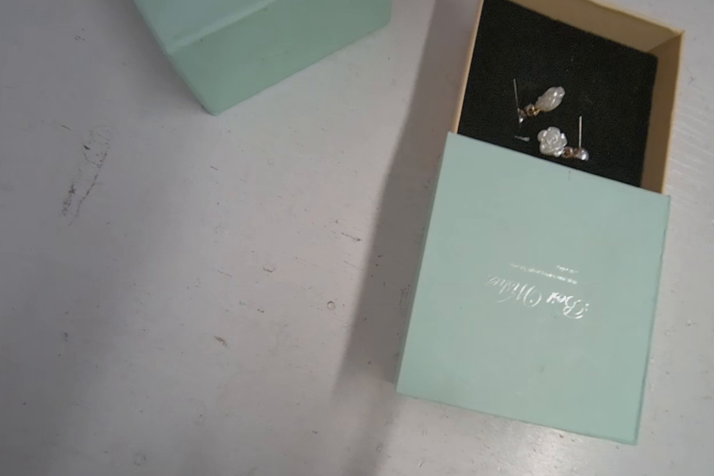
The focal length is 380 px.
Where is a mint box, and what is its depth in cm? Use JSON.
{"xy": [528, 335], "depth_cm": 13.8}
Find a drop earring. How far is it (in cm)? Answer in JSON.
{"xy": [548, 102], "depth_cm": 16.3}
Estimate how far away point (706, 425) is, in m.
0.18
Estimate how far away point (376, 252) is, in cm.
16.4
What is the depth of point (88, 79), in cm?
15.5
